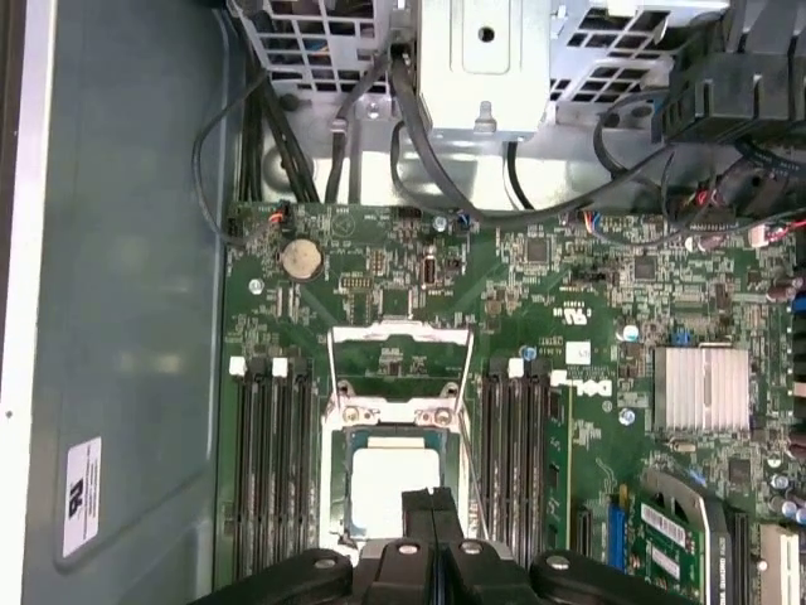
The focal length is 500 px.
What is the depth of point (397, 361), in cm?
25.8
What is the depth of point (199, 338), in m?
0.23
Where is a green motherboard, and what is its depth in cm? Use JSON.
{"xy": [496, 362], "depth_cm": 24.2}
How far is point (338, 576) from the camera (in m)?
0.10
